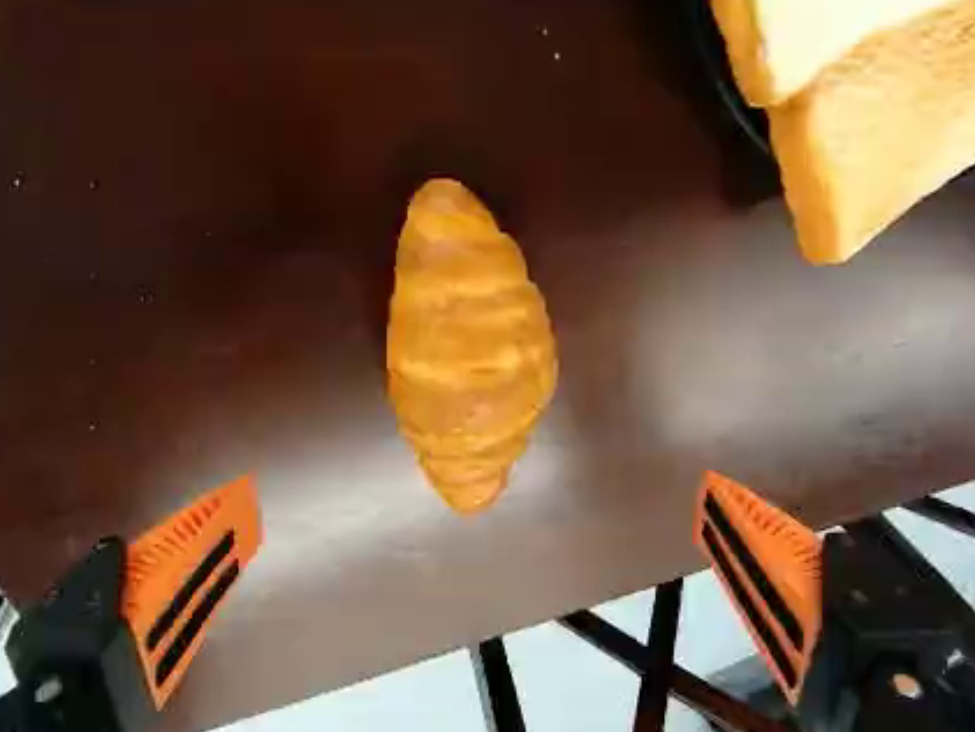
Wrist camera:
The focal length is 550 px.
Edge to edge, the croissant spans 63 mm.
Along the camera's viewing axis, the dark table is 179 mm out.
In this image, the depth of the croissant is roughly 193 mm.
